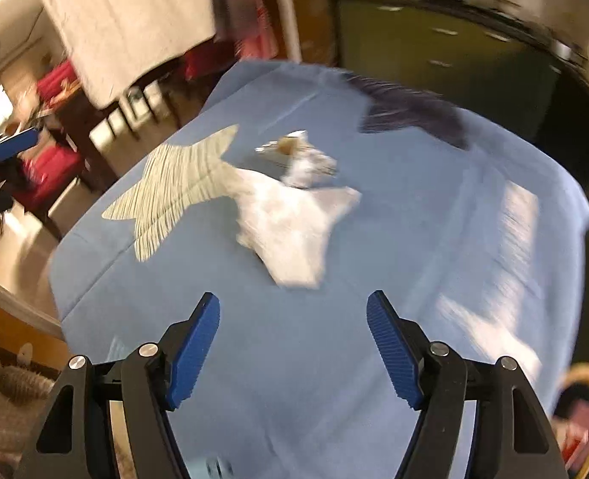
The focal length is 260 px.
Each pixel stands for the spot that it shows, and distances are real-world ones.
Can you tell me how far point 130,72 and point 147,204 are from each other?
78.2cm

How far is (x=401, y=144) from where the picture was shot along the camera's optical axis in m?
0.284

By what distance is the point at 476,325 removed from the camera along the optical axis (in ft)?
0.545

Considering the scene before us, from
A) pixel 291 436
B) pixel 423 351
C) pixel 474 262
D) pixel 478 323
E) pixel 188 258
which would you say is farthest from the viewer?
pixel 188 258

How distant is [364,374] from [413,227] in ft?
0.444

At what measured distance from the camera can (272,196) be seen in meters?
0.225

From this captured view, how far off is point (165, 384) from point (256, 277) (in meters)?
0.157

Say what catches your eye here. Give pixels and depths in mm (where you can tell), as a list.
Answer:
- wrapper (297,155): 237 mm
- tissue (292,225): 222 mm
- yellow-rimmed round bin (587,416)

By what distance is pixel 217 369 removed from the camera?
0.585ft

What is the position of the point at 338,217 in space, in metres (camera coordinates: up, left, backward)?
(0.021, -0.040, -0.239)

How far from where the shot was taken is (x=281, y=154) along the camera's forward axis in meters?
0.254

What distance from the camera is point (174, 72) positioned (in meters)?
1.379

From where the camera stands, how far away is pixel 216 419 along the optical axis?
0.514 feet

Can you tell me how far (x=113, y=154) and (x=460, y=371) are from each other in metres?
2.423

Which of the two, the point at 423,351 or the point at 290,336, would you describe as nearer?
the point at 423,351

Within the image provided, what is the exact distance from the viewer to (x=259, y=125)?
341 mm

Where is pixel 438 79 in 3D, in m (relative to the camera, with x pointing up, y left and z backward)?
(0.953, -0.876, -1.192)

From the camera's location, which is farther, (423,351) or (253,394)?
(253,394)
